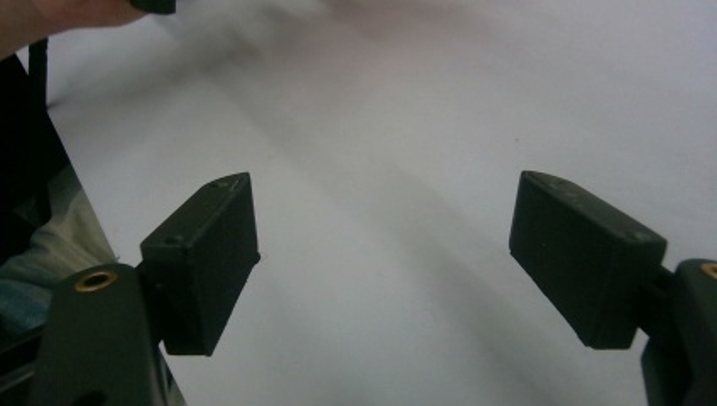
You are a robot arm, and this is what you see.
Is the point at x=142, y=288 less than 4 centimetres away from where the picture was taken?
No.

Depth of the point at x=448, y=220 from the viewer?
16.1 centimetres.

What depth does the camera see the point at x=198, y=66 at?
27.6 centimetres.

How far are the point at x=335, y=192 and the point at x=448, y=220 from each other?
5.9 centimetres.

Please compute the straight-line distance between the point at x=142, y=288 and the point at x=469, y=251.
12.1 centimetres.

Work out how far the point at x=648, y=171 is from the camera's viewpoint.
14.4 centimetres.

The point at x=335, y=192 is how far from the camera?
18.7 centimetres.

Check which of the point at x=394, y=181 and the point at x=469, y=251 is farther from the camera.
The point at x=394, y=181.

